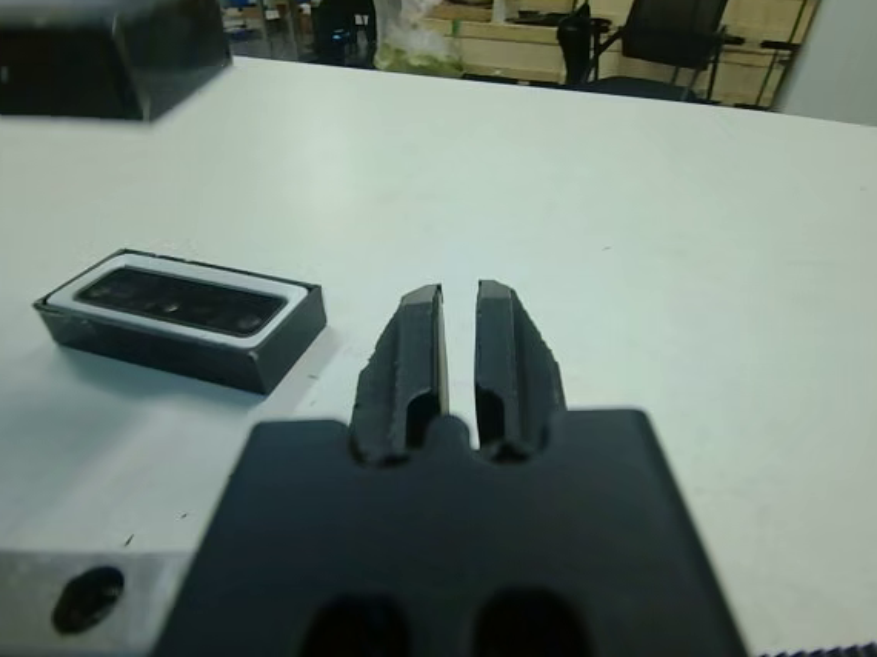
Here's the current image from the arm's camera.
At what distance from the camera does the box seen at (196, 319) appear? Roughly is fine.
Around 18 cm.
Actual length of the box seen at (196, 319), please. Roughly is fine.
Maybe 11 cm.
